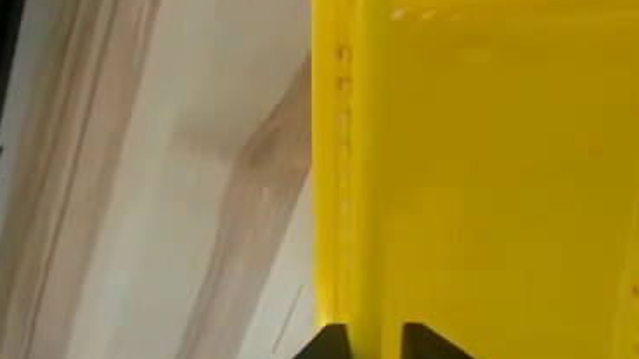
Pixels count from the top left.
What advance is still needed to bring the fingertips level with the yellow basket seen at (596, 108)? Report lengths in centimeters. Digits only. 6.4
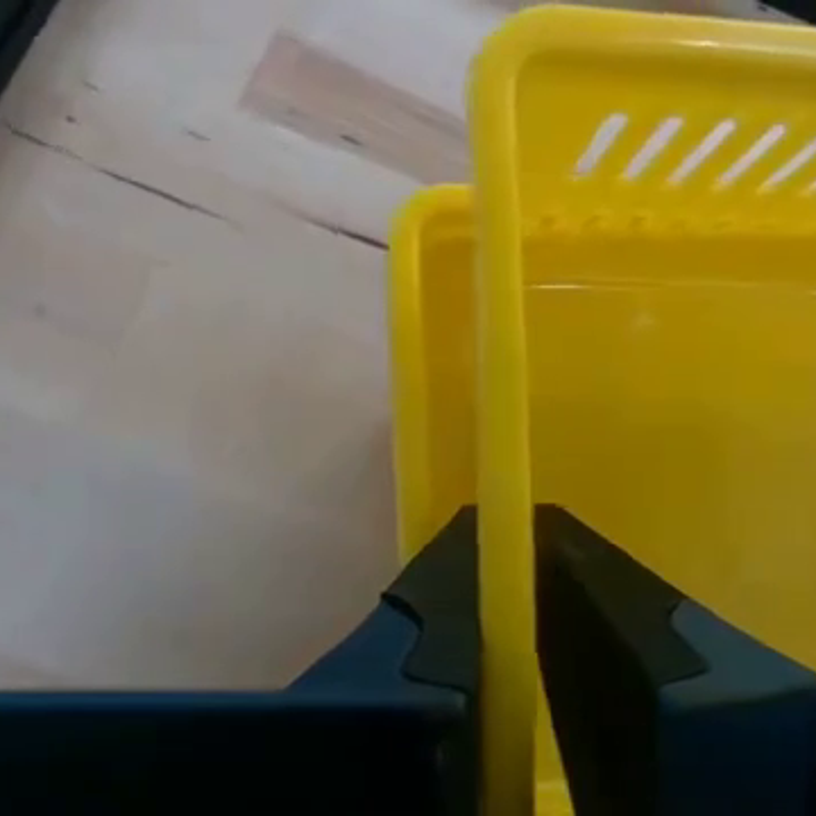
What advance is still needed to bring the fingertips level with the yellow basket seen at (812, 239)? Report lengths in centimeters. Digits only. 4.8
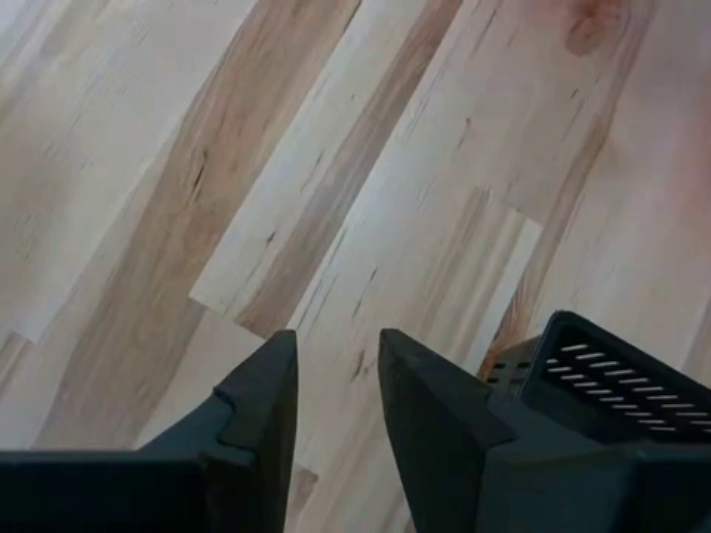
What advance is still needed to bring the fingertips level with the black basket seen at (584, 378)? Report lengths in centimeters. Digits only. 7.8
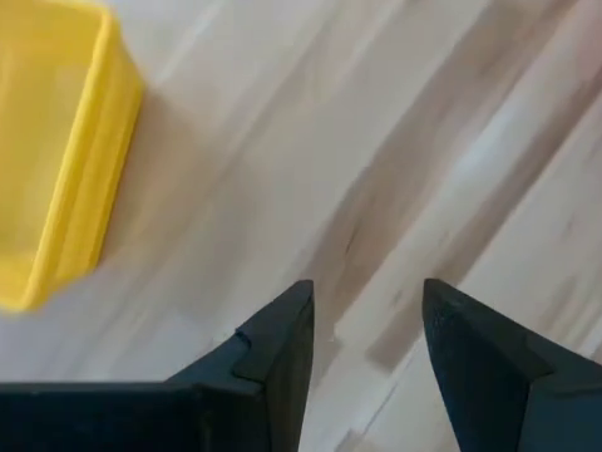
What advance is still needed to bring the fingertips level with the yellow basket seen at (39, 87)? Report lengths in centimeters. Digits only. 17.0
